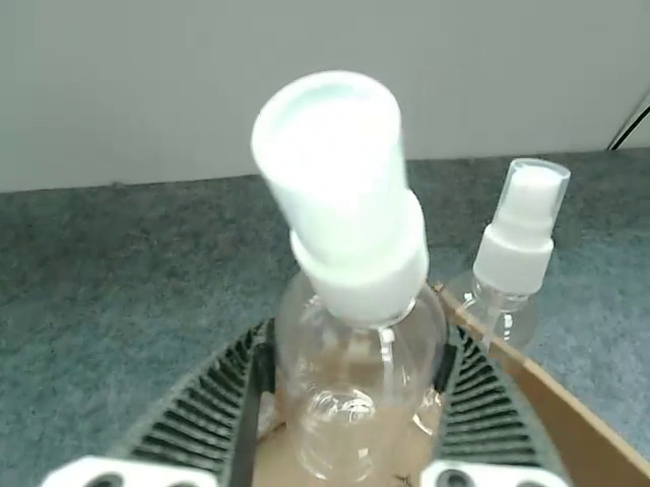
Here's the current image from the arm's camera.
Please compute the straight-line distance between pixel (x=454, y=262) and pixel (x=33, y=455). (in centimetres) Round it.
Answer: 25
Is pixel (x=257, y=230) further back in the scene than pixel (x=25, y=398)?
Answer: Yes
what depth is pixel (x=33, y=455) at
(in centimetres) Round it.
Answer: 21
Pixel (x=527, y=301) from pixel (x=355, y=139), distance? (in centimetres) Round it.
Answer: 13
